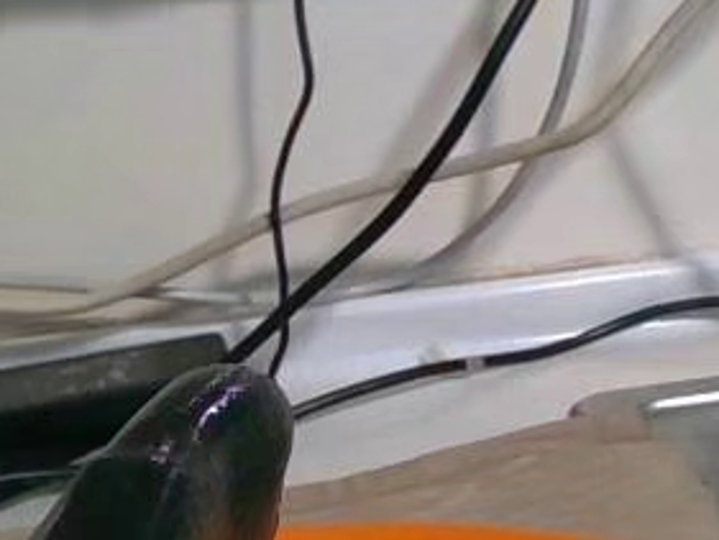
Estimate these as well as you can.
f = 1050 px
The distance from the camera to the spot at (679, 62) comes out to 481 mm.
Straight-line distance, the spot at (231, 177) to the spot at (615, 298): 191 mm.
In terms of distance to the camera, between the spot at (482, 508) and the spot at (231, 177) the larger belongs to the spot at (231, 177).
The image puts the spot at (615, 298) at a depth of 498 mm.
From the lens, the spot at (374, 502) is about 367 mm away.
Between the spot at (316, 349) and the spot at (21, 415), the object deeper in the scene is the spot at (316, 349).
